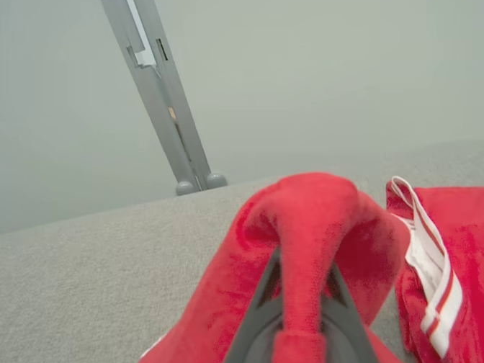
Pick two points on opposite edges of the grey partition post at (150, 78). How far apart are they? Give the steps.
Real span ≈ 7.7 cm
Endpoints: (136, 84), (176, 68)
Span in the image = √((176 − 136)² + (84 − 68)²) = 43 px
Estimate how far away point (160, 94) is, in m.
0.649
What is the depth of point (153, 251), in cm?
34.2
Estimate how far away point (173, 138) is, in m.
0.698
